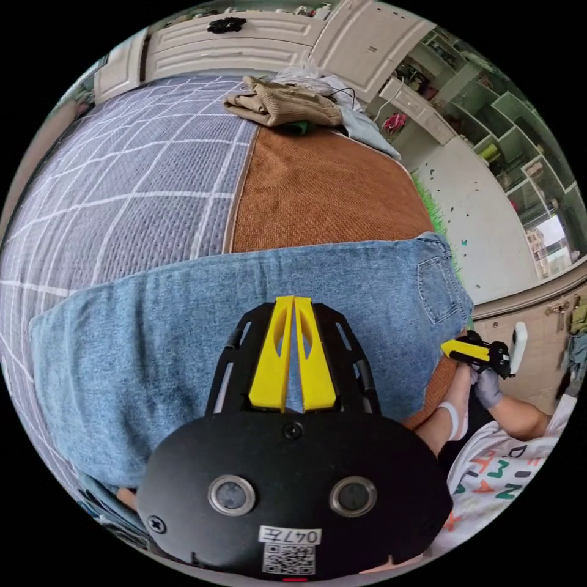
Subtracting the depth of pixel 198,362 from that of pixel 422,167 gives 200.8 cm.
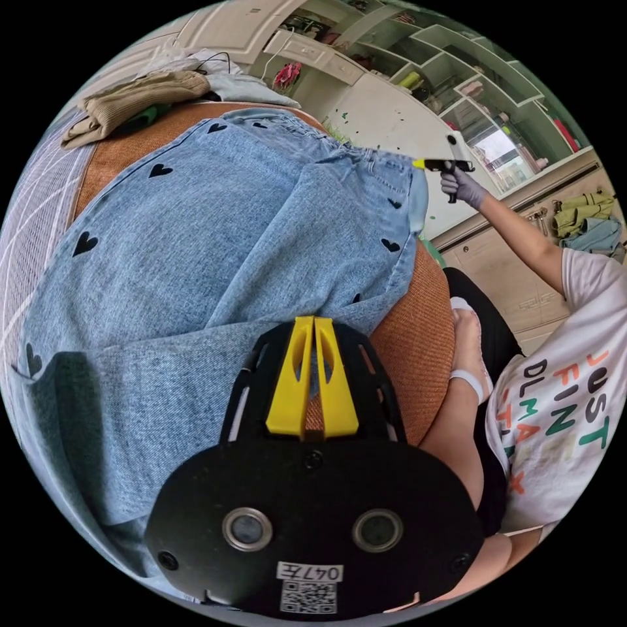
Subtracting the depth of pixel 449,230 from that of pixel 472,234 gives -28.1 cm.
